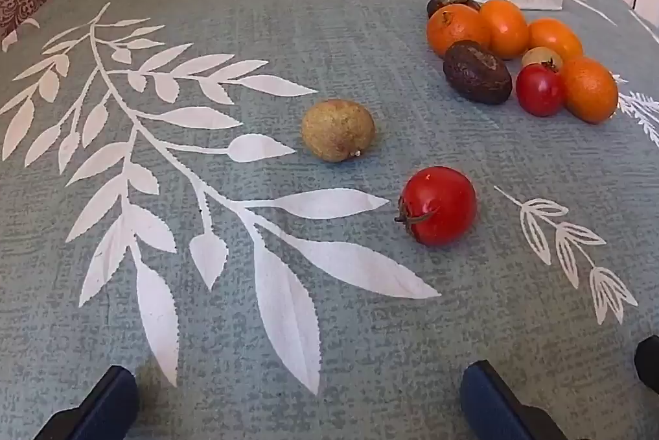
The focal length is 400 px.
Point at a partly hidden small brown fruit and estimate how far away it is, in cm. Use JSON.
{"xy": [335, 126], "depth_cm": 14.6}
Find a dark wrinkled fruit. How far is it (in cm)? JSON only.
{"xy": [476, 74], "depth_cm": 17.2}
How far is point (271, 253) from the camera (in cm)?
13.7
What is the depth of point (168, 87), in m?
0.20
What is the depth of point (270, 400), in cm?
10.8
